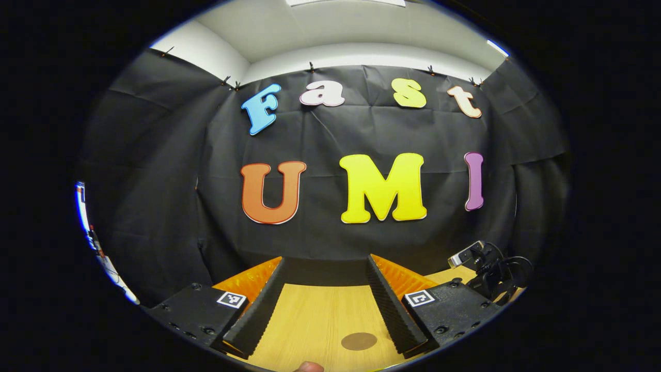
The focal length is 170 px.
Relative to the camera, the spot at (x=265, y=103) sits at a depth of 74.8 cm.
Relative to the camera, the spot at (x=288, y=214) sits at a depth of 64.5 cm.
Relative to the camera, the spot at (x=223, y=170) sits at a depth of 65.7 cm.
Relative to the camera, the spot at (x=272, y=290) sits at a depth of 9.2 cm.
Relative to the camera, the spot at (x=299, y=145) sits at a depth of 70.3 cm.
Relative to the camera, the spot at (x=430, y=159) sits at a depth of 60.3 cm.
